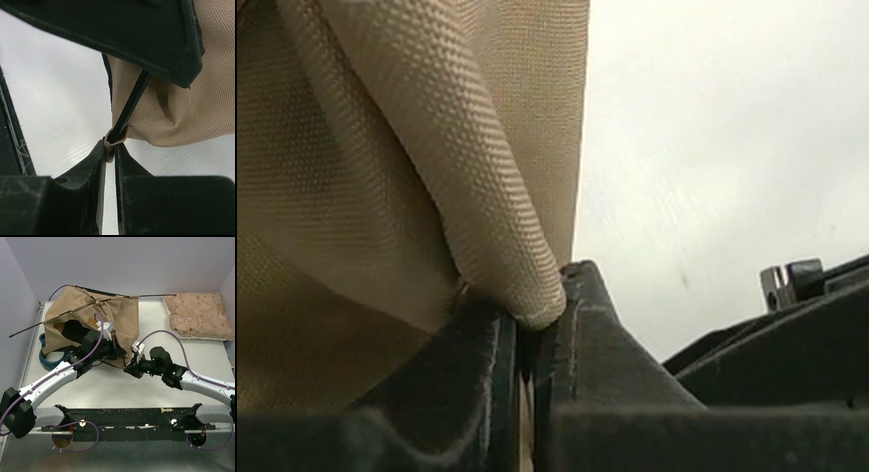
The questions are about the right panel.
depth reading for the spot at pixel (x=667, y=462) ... 3 cm
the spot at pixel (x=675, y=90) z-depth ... 45 cm
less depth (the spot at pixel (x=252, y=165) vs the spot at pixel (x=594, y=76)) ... the spot at pixel (x=252, y=165)
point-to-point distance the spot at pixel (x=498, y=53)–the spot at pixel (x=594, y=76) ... 29 cm
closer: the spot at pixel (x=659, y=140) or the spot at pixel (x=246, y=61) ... the spot at pixel (x=246, y=61)
